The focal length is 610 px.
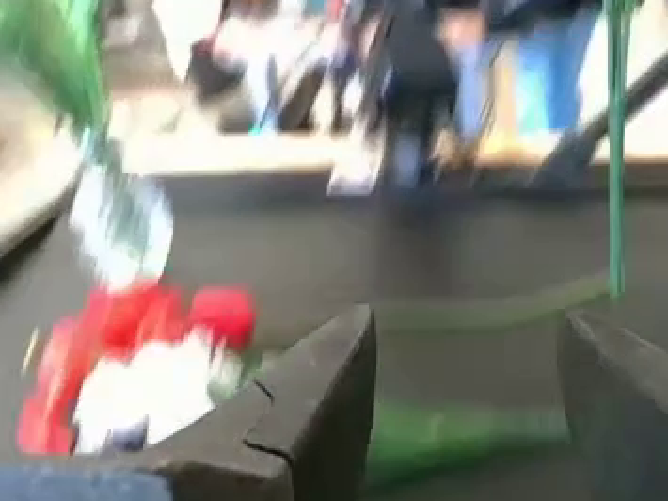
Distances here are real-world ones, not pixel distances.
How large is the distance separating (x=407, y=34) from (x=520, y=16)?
321mm

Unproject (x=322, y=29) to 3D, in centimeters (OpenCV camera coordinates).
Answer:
(-2.7, -60.4, 166.6)

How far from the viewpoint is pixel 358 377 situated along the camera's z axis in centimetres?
8.3

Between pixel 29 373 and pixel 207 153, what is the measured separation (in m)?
0.377

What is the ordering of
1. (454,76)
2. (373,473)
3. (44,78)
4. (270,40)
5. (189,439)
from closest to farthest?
1. (189,439)
2. (373,473)
3. (44,78)
4. (454,76)
5. (270,40)

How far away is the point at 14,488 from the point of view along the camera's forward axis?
3.7 centimetres

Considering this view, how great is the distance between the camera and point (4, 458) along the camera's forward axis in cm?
38.6

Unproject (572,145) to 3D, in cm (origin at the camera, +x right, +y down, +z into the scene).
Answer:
(23.9, -10.5, 58.2)

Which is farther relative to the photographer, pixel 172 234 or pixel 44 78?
pixel 172 234

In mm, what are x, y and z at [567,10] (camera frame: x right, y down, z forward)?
(98, -101, 242)

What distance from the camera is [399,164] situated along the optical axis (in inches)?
24.57

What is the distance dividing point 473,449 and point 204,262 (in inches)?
12.30

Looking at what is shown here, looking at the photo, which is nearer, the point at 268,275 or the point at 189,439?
the point at 189,439

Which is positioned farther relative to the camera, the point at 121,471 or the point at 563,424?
the point at 563,424

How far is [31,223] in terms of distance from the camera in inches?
25.43

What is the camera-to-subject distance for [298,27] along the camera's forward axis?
1681 mm

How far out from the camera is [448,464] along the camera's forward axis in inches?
12.97

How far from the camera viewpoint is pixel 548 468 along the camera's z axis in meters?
0.317

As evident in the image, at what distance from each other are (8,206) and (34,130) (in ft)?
3.912

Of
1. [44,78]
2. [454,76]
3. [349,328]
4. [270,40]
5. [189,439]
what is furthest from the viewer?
[270,40]

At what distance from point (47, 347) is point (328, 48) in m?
1.372

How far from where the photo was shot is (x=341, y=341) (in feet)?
0.285

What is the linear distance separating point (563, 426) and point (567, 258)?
0.634 feet
